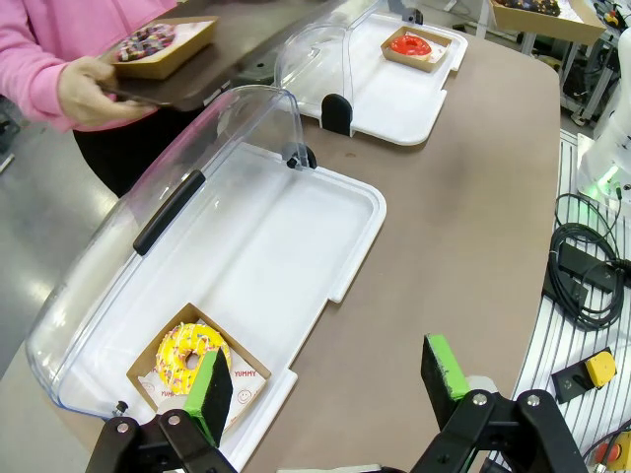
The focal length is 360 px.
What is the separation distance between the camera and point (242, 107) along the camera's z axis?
0.38 m

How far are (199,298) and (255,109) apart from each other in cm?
25.4

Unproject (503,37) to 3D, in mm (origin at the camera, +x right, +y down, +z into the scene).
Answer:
(1508, -1625, 2244)

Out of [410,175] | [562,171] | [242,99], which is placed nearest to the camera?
[242,99]

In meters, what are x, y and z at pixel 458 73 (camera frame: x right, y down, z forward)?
(0.320, -0.372, 0.688)

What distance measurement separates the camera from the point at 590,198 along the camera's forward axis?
667 mm

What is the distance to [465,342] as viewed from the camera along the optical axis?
16.18 inches

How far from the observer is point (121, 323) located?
0.45 m

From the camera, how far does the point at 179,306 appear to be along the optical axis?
455 millimetres

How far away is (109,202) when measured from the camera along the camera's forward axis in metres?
1.74

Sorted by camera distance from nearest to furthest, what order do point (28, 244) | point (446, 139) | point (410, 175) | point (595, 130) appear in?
1. point (410, 175)
2. point (446, 139)
3. point (595, 130)
4. point (28, 244)

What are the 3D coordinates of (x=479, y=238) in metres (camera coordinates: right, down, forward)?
(0.241, -0.003, 0.483)

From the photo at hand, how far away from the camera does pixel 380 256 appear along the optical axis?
0.48 metres

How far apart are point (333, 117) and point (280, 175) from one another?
13.9 centimetres

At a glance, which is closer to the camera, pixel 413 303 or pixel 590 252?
pixel 413 303

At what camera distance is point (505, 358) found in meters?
0.40

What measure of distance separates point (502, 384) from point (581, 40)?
418 mm

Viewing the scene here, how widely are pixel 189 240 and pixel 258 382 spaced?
0.23 metres

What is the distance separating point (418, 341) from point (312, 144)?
14.31 inches

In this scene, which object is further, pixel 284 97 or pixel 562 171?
pixel 562 171

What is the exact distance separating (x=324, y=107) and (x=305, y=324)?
1.176 ft

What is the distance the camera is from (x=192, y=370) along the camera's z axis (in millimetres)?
383

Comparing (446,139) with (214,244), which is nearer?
(214,244)
